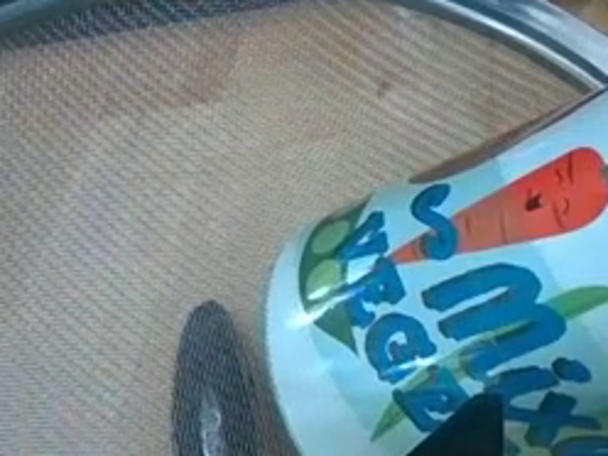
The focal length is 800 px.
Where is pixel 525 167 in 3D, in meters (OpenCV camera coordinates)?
(0.034, -0.010, 0.120)

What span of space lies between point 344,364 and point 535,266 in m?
0.034

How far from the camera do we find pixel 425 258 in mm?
121

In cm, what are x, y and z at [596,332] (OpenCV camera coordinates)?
(4.1, 1.5, 10.7)

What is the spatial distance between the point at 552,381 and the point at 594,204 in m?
0.027

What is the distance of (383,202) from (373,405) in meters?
0.034

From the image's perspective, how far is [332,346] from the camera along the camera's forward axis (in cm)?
12.5

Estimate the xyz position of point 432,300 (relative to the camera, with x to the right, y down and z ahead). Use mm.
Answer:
(19, 11, 118)

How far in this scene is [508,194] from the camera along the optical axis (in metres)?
0.119

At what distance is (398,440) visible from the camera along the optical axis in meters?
0.122

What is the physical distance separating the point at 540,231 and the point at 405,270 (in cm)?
2.2

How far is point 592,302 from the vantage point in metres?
0.106

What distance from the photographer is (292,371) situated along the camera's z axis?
0.129 m

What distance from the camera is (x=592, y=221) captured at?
10.8cm

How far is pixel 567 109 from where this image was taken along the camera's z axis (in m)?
0.125

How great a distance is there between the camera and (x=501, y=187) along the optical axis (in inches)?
4.76
